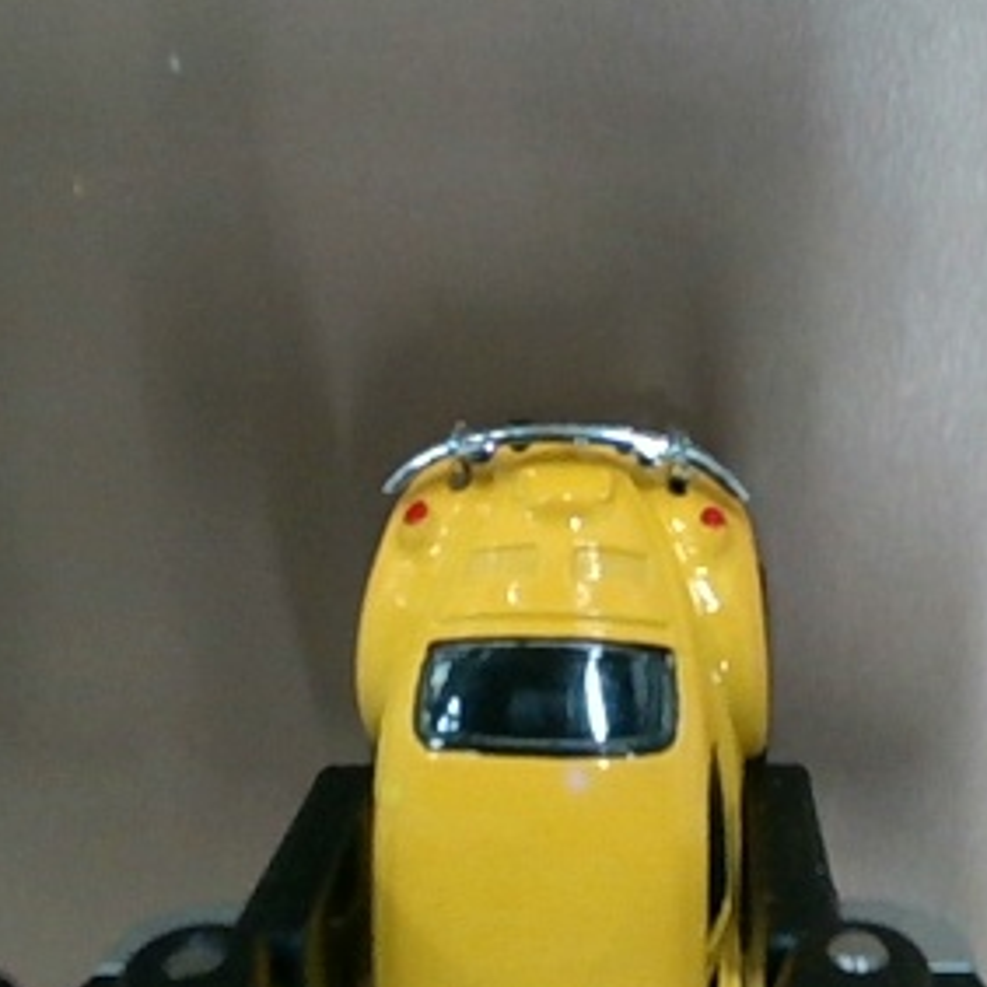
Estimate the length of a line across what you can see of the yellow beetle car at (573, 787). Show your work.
Real size ~ 3.7 cm
Edges: (376, 787), (740, 787)
Size in pixels = 740 - 376 = 364 px
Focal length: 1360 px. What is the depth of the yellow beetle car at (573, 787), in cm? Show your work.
Distance from the camera = focal length * real size / size in pixels = 1360 * 3.7 / 364 = 13.8 cm
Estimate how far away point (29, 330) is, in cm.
16.0
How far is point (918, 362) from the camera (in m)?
0.158
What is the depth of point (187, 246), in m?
0.157
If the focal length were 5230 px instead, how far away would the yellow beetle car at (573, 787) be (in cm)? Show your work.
Distance from the camera = focal length * real size / size in pixels = 5230 * 3.7 / 364 = 53.2 cm
